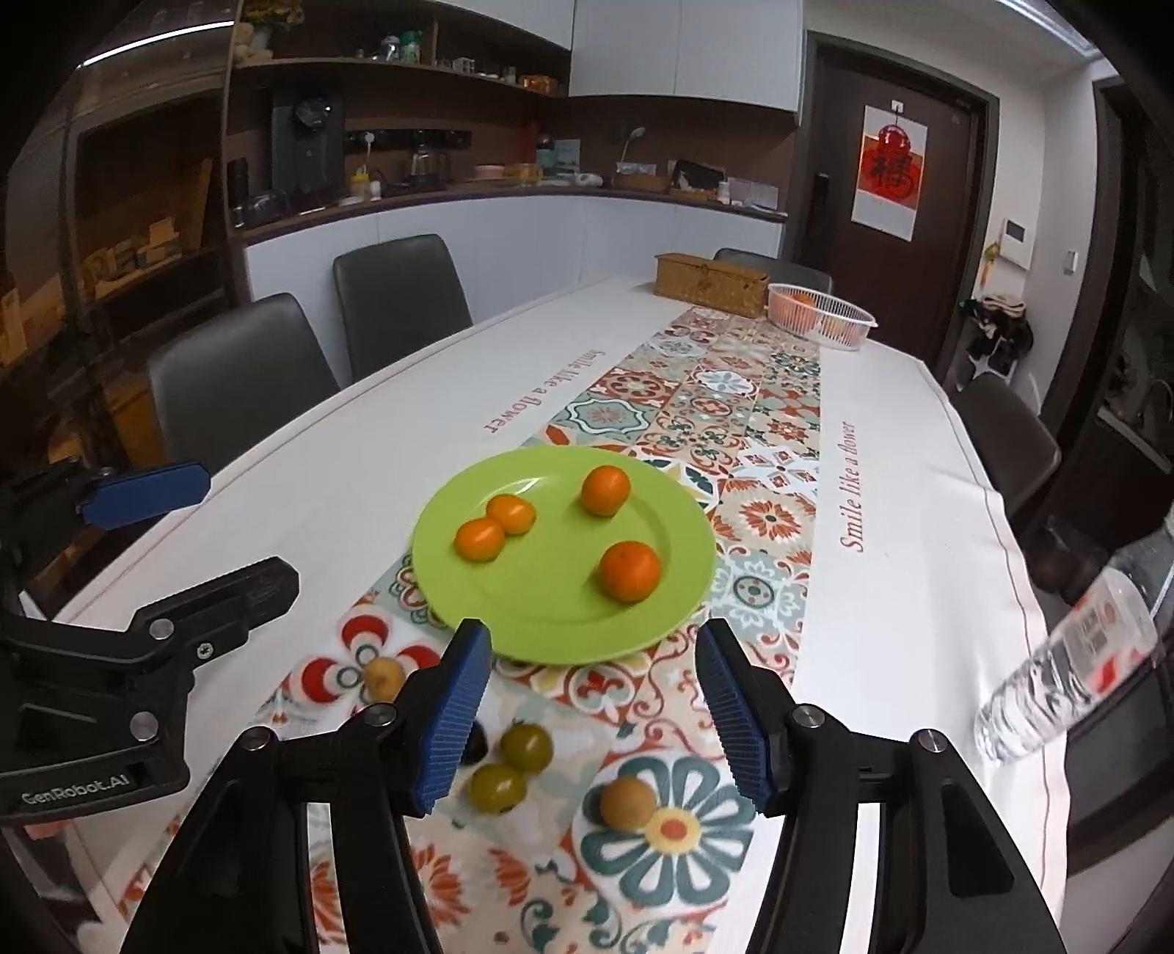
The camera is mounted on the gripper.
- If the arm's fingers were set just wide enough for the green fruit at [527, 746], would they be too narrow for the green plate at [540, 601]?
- yes
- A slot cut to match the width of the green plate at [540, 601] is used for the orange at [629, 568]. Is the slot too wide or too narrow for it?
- too wide
